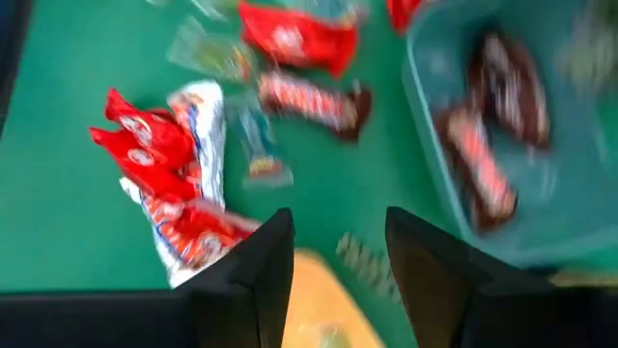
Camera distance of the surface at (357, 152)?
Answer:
approximately 9.2 inches
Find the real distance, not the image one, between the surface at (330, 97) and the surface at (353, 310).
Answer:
approximately 6.3 inches
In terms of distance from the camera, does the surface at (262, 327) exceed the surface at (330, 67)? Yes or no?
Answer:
no
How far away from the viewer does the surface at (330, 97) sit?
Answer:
approximately 8.6 inches
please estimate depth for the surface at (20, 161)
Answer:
approximately 9.9 inches
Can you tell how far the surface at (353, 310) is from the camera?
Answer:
approximately 9.3 inches
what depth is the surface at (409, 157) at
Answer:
approximately 9.2 inches
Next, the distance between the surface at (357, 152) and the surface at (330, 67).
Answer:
approximately 2.6 inches
